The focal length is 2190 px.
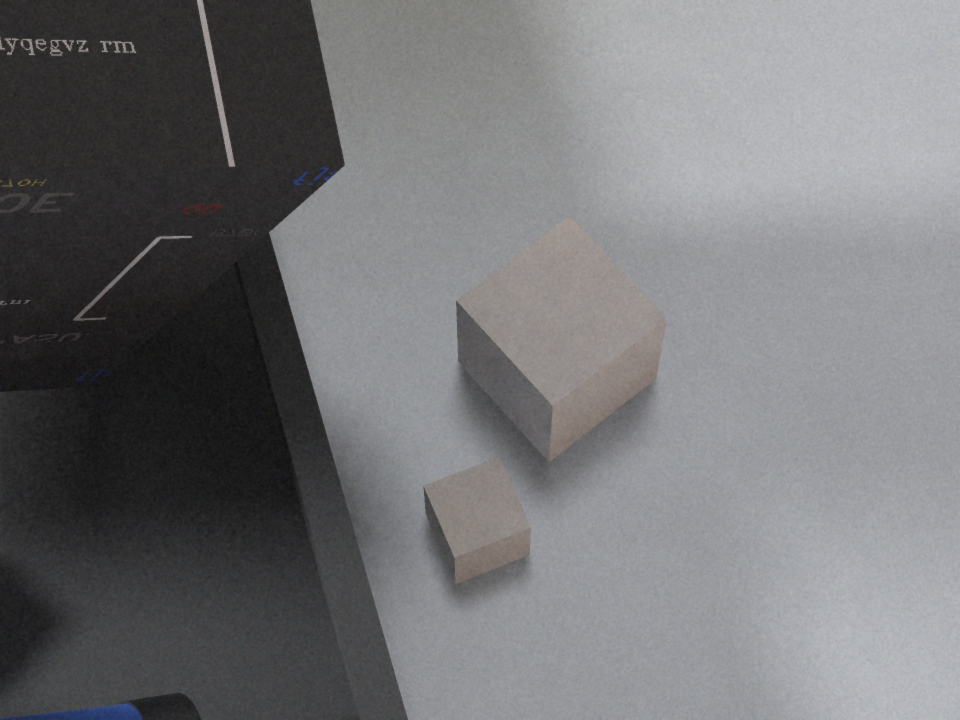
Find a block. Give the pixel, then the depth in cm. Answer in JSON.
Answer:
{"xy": [477, 520], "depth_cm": 68.2}

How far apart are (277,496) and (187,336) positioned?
6.6cm

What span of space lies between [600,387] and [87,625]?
17.9 cm

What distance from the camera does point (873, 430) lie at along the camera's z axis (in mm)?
722

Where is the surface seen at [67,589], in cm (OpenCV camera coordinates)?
(-13.2, 7.3, 69.7)

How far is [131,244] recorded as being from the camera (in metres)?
0.597

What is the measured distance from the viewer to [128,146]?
1.781 feet

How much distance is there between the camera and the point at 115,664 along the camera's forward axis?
2.254 feet

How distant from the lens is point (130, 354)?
2.294ft

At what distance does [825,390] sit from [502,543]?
12.6cm

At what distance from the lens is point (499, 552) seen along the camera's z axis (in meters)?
0.690

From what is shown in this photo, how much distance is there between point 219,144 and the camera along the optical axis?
0.556 m

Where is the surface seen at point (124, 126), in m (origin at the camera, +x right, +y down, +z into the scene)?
(-0.089, -0.058, 0.544)

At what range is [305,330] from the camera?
73.8 cm

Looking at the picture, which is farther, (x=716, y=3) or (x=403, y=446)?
(x=716, y=3)

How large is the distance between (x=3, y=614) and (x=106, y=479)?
0.055m

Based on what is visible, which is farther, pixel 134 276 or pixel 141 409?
pixel 141 409

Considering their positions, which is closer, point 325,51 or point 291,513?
point 291,513
